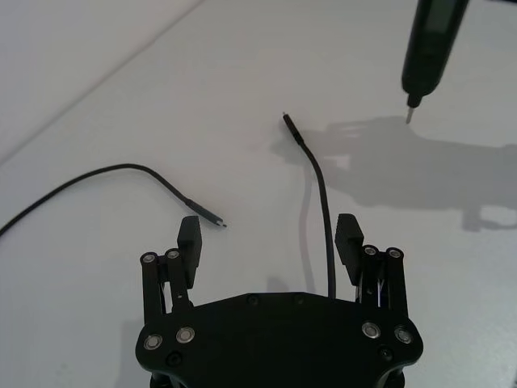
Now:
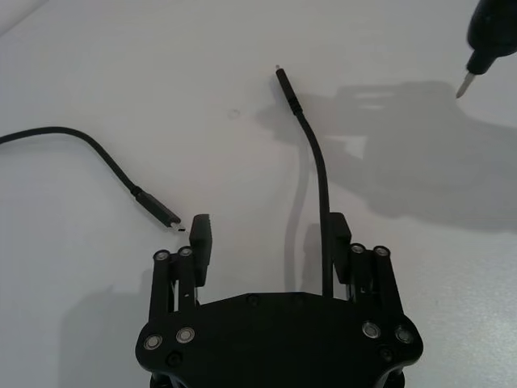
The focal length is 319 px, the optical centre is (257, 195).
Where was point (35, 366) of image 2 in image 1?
[122, 331]
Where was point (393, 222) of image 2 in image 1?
[372, 219]
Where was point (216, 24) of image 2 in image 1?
[232, 91]
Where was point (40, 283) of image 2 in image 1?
[120, 276]
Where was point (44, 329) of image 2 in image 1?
[126, 306]
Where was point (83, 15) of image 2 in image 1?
[132, 91]
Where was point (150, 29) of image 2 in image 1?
[183, 98]
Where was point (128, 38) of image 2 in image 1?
[168, 105]
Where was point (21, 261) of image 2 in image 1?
[104, 262]
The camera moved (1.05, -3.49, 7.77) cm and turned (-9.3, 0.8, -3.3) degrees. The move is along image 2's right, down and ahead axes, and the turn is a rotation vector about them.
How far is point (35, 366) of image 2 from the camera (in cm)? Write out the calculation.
Match in image 1: (122, 331)
Lens distortion: small
With the camera's turn undone = (122, 331) rotated by (9.3, -0.8, 3.3) degrees = (118, 266)
Shift in y = 266 - 366 = -100 px
Pixels from centre = 266 - 195 = 71 px
Depth = (focal length * move down - pixels from centre * move ahead) / shift = (319 * (-3.49) - 71 * 7.77) / (-100) = (-1113.31 - 551.67) / (-100) = -1664.98 / (-100) = 16.6 cm
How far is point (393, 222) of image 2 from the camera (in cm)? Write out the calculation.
Match in image 1: (372, 219)
Lens distortion: small
With the camera's turn undone = (372, 219) rotated by (9.3, -0.8, 3.3) degrees = (367, 174)
Shift in y = 174 - 222 = -48 px
Pixels from centre = 174 - 195 = -21 px
Depth = (focal length * move down - pixels from centre * move ahead) / shift = (319 * (-3.49) - (-21) * 7.77) / (-48) = (-1113.31 - (-163.17)) / (-48) = -950.14 / (-48) = 19.8 cm
